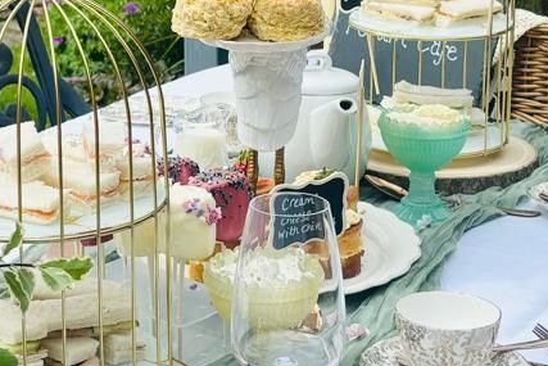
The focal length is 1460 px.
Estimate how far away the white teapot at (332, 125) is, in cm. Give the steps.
Endpoints: (312, 51), (296, 179)
Actual size ~ 17.1 cm
Size in the image = sqrt((312 - 296)**2 + (179 - 51)**2) = 129 px
Distance = focal length * actual size / size in the image = 1460 * 17.1 / 129 = 193.5 cm
